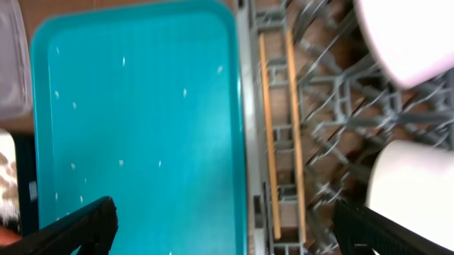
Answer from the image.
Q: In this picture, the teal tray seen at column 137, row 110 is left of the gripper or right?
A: left
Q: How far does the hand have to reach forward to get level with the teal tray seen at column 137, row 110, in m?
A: 0.225
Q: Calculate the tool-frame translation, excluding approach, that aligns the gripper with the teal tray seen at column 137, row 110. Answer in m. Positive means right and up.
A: (-0.121, -0.040)
